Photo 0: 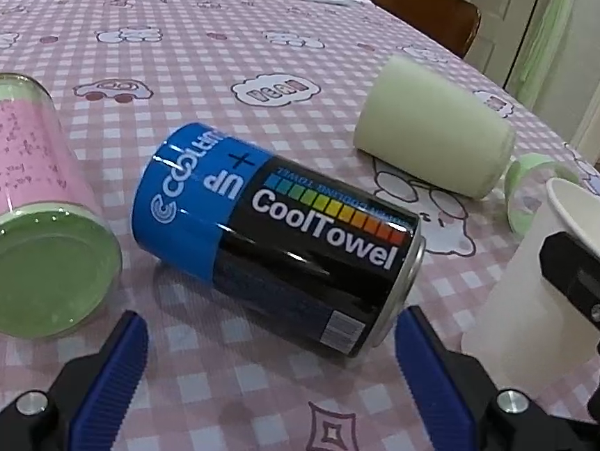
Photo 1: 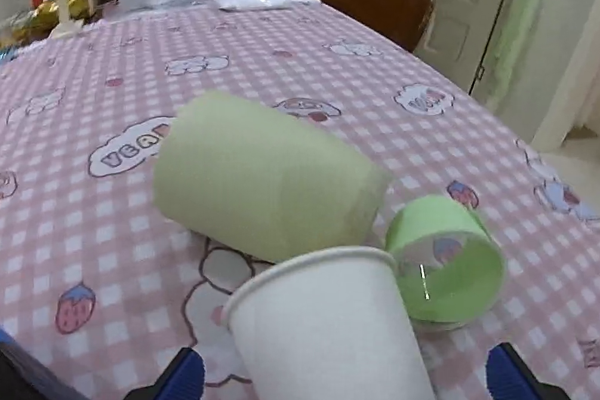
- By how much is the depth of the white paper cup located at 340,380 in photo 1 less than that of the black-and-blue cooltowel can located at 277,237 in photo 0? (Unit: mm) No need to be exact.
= 47
